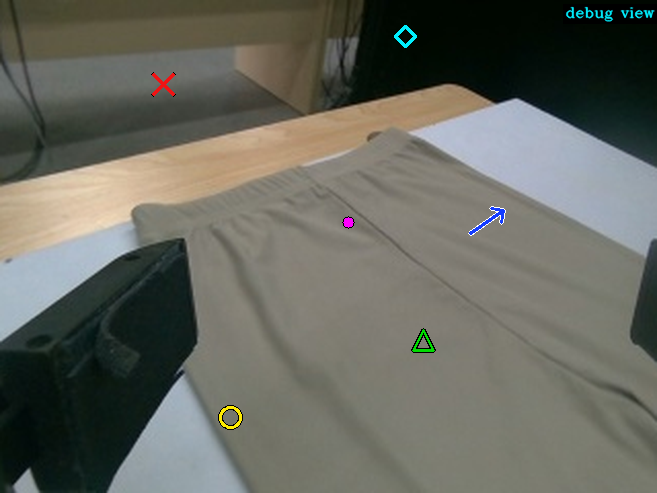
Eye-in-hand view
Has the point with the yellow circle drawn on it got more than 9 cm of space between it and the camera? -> Yes.
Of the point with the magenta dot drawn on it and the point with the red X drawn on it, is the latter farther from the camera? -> Yes.
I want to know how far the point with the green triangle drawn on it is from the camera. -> 25.6 cm.
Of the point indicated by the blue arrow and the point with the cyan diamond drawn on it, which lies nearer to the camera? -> The point indicated by the blue arrow.
